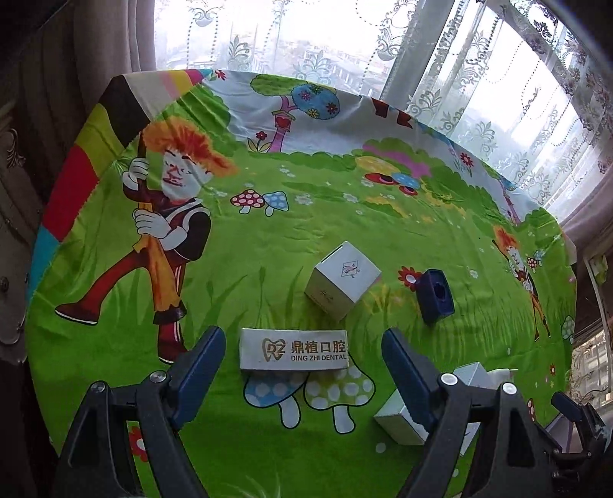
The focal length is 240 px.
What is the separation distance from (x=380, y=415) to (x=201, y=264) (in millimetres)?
194

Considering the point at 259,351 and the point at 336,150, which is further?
the point at 336,150

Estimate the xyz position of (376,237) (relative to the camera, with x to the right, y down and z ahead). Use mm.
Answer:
(85, -32, 260)

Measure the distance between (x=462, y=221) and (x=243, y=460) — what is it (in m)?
0.44

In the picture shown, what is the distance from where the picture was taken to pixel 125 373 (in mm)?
120

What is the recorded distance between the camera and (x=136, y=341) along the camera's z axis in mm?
140

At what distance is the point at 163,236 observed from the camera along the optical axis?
19.2 centimetres

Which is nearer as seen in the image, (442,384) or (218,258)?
(442,384)

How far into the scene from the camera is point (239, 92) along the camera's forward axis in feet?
1.05

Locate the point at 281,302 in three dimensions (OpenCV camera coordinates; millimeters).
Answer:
(-17, 31, 194)

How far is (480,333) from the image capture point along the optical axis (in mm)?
220

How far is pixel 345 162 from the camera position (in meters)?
0.34

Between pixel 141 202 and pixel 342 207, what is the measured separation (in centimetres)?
22.2

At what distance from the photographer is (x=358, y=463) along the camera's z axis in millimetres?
132

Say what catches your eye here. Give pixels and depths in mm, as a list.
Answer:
- dark blue holder (436, 290): 213 mm
- flat white dental box (293, 349): 160 mm
- white cube box (341, 279): 169 mm

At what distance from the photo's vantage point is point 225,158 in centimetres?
27.6

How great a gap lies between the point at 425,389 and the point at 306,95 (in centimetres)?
45.7

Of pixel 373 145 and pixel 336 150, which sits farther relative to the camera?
pixel 373 145
